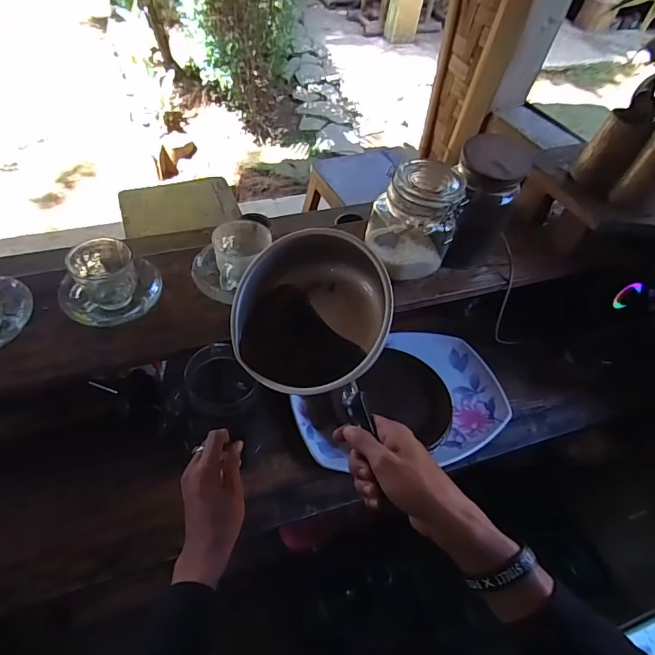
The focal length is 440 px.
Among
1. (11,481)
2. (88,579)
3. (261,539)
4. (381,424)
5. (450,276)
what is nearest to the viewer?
(381,424)

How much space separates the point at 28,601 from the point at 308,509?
14.04 inches

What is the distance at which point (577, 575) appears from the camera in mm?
1220

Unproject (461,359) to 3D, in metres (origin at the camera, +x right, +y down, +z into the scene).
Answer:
(0.229, 0.059, 0.788)

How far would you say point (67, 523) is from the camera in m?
0.537

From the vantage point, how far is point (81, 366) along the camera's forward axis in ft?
1.697

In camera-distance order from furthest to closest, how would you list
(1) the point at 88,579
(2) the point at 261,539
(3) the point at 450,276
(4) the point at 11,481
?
(2) the point at 261,539 > (3) the point at 450,276 > (4) the point at 11,481 > (1) the point at 88,579

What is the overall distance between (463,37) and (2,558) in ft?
5.184

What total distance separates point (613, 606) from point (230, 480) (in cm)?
121.3

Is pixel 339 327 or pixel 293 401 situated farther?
pixel 293 401

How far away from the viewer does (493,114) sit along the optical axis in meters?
1.228

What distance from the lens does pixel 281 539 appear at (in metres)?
1.102

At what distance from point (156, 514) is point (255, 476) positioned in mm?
142

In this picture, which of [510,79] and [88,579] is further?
[510,79]

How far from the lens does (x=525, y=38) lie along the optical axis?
1.122 meters

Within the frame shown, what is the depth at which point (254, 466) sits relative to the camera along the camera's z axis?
620 mm

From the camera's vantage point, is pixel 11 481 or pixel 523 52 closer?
pixel 11 481

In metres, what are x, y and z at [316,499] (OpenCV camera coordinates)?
(-0.018, 0.249, 0.622)

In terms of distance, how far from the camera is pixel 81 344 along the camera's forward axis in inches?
20.98

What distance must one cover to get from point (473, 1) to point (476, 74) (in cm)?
19.0

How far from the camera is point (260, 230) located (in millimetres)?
626

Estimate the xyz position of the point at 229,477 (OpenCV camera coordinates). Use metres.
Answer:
(-0.112, 0.169, 0.476)

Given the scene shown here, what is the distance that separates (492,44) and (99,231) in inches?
76.91
